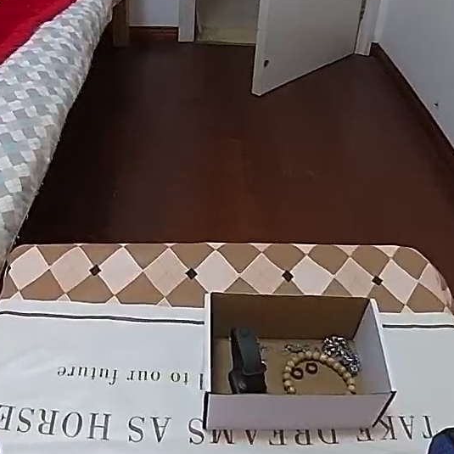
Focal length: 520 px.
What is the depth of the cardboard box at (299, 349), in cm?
55.1
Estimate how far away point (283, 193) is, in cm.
151.7
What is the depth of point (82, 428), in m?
0.495
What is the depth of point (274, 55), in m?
1.865
